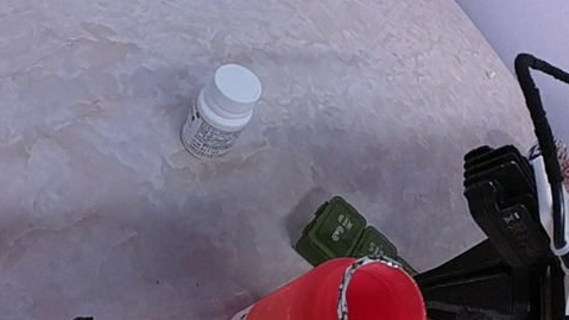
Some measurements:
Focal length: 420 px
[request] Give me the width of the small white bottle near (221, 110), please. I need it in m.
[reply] 0.031
